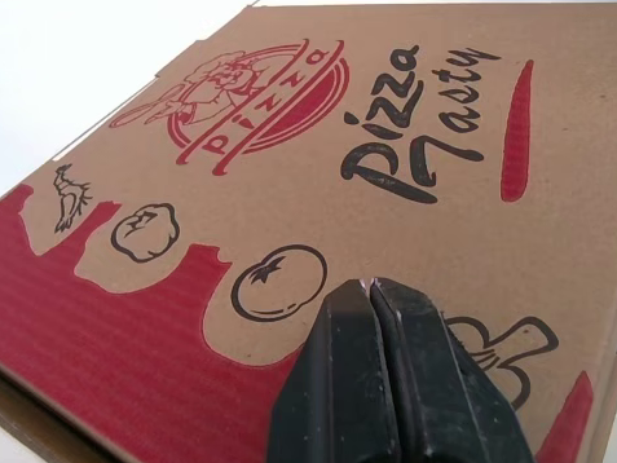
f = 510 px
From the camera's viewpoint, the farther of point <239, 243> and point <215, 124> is point <215, 124>.
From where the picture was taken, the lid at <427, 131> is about 14 cm away.
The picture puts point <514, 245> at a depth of 11 cm.
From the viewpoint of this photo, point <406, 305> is 9 cm away.
